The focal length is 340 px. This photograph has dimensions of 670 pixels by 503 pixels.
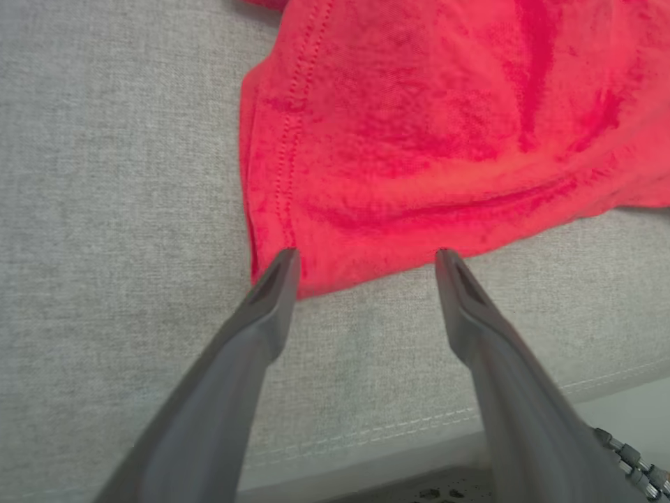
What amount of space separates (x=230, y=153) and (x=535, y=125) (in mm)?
156

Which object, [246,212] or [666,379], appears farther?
[666,379]

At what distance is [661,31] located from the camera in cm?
18.9

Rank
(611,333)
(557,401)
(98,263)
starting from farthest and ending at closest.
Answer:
(611,333)
(98,263)
(557,401)

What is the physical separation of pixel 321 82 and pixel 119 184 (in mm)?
85

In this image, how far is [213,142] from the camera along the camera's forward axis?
13.9 cm

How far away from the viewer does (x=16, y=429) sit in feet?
0.376

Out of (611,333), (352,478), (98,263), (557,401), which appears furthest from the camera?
(611,333)

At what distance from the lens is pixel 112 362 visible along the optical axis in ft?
0.404

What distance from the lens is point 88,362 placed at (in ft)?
0.398

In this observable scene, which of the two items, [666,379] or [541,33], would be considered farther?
[666,379]

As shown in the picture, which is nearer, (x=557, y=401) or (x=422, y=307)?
(x=557, y=401)

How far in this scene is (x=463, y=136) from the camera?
0.160 metres

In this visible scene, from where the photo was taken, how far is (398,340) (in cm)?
15.4

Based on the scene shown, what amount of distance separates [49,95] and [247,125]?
0.071 meters

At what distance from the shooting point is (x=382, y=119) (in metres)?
0.144

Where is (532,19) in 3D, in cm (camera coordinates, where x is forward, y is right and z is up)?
(16.8, 10.5, 12.4)

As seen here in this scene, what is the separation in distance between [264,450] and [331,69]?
0.151 m

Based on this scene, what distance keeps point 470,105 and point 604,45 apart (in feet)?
0.323

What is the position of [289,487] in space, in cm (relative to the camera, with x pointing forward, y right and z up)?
(14.0, -1.8, -9.5)

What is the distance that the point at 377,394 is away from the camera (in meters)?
0.150

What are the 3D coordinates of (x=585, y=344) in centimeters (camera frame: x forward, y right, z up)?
(18.8, 14.6, -5.4)

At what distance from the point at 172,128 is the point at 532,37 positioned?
185 millimetres
